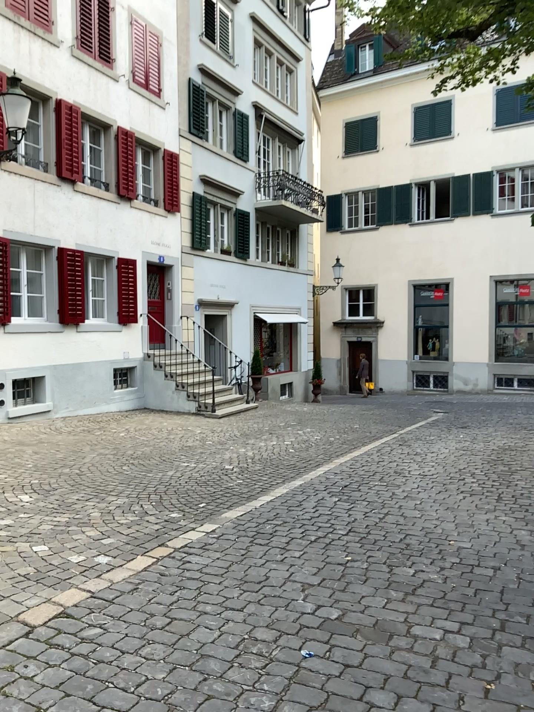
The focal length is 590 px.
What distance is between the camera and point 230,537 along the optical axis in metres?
4.26

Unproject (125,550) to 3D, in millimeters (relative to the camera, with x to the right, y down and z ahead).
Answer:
(-950, 1307, 3934)

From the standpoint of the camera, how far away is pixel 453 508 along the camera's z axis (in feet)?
16.2

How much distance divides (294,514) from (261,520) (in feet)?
1.01

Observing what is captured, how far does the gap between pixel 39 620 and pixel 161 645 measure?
2.24ft

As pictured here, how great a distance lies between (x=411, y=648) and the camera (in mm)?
2717

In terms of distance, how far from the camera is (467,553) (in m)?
3.94

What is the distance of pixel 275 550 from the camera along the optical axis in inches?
157

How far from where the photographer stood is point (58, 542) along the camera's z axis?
13.2ft

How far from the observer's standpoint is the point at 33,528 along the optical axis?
4.28 m

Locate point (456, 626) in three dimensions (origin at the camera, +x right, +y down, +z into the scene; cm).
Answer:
(93, 134, 293)

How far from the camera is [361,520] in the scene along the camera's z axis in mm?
4656

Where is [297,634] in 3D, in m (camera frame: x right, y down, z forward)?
(0.14, 1.34, 2.84)

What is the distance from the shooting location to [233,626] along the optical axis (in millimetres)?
2924
